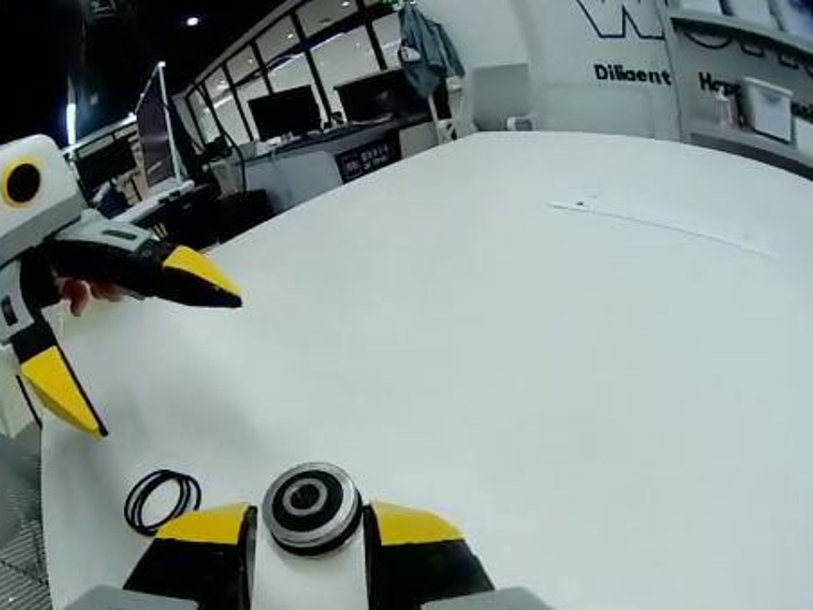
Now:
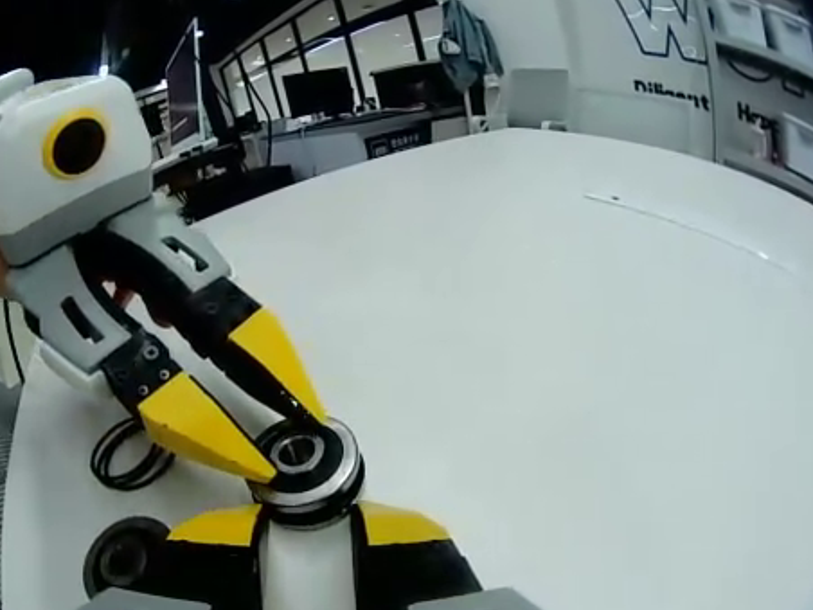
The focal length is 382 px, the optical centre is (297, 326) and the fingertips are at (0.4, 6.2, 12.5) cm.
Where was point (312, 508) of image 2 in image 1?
[319, 543]
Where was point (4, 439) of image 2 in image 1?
[30, 495]
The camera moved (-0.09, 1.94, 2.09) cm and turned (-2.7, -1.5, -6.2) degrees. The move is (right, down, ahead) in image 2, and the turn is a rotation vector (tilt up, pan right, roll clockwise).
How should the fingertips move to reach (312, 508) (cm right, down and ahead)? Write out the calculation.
Same point in image 1: (319, 543)
Lens distortion: too large to triangulate
Depth by eye: about 11.6 cm
Right of the camera: about 0.5 cm
Down from the camera: about 6.0 cm
Offset = (right, down, depth) - fingertips = (0.5, 6.0, 11.6) - (0.4, 6.2, 12.5) = (0.1, -0.2, -0.9) cm
Between the fingers? yes
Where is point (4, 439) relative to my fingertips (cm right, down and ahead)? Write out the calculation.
Same point in image 1: (30, 495)
Lens distortion: too large to triangulate
Depth by eye: about 21.9 cm
Right of the camera: about -22.5 cm
Down from the camera: about 8.7 cm
Offset = (right, down, depth) - fingertips = (-22.5, 8.7, 21.9) - (0.4, 6.2, 12.5) = (-22.9, 2.5, 9.4) cm
Between the fingers? no
